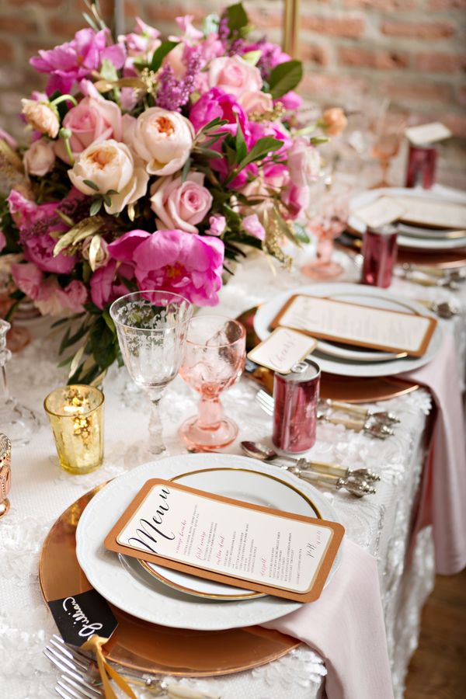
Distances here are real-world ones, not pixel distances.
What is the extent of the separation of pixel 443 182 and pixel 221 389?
164cm

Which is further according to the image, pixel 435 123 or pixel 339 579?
pixel 435 123

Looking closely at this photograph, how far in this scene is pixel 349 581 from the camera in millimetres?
792

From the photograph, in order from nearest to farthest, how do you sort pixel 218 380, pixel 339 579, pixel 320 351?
pixel 339 579 → pixel 218 380 → pixel 320 351

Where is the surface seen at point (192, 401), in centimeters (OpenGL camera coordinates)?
(-6, -8, -114)

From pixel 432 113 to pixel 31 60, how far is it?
4.99 feet

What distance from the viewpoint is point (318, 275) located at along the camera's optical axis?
1.55 metres

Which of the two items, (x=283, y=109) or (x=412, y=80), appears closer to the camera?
(x=283, y=109)

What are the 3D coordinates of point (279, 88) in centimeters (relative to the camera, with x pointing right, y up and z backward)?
(8, 46, -134)

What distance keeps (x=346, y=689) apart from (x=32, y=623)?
12.6 inches

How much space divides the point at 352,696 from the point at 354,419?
16.3 inches

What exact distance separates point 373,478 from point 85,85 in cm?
70

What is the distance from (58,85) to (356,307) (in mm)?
610

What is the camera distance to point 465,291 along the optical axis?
1.48m

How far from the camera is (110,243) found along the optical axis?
1086mm

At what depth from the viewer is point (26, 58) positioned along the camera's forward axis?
2789mm

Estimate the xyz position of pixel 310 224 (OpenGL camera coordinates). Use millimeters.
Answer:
(159, 256, -1543)

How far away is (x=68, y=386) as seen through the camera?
3.27 ft

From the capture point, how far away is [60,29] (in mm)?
2719

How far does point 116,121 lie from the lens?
110cm

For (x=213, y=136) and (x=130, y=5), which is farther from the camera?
(x=130, y=5)

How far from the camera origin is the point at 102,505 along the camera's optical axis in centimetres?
85

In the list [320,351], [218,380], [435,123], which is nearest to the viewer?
[218,380]
